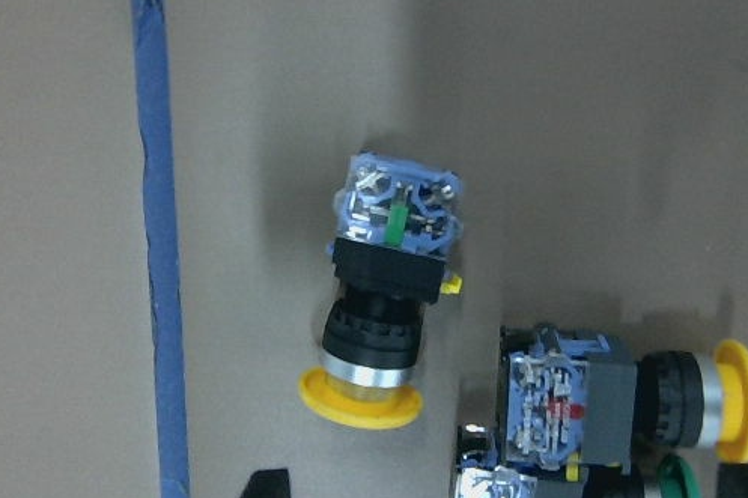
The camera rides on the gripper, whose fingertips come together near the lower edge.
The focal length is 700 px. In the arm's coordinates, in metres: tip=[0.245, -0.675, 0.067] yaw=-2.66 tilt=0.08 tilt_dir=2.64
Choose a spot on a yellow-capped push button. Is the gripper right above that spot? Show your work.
Yellow-capped push button: at (387, 298)
Going straight down, the gripper lands at: (471, 358)
Gap right in the image ≈ -0.026 m
Gap up in the image ≈ 0.030 m
Image right, in the arm's axes = (cos(yaw), sin(yaw)) = (cos(-2.66), sin(-2.66)) = (-0.886, -0.463)
Image up, in the arm's axes = (-sin(yaw), cos(yaw)) = (0.463, -0.886)
Move = gap right · image right + gap up · image up = -0.026 · (-0.886, -0.463) + 0.030 · (0.463, -0.886) = (0.037, -0.015) m
Target = tip + move = (0.245, -0.675) + (0.037, -0.015) = (0.282, -0.690) m
Length of the move = √(0.037² + (-0.015)²) = 0.040 m
Lined up (within 0.02 m)? 0.040 ≥ 0.02, so no
